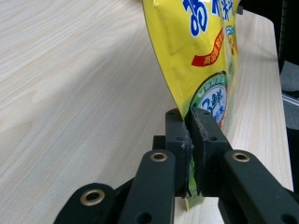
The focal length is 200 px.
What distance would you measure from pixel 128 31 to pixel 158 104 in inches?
5.66

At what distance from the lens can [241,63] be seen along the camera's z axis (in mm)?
295

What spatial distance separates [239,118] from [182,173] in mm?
167

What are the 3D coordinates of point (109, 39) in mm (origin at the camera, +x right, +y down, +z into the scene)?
(-53, -98, 279)

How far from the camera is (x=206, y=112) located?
105 millimetres

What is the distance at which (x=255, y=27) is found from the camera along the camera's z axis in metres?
0.390

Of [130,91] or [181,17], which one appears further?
[130,91]

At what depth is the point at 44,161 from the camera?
0.532 ft

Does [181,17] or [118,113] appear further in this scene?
[118,113]

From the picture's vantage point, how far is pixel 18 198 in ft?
0.473

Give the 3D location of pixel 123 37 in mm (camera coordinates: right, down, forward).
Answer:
(-35, -104, 288)

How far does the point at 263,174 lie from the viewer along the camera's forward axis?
60 millimetres

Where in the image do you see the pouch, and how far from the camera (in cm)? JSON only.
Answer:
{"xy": [195, 51], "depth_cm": 9.6}

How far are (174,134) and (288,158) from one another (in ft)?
0.567

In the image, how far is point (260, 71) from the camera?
0.945 ft

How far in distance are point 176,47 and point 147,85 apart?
5.62 inches

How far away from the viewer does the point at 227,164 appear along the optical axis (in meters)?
0.066
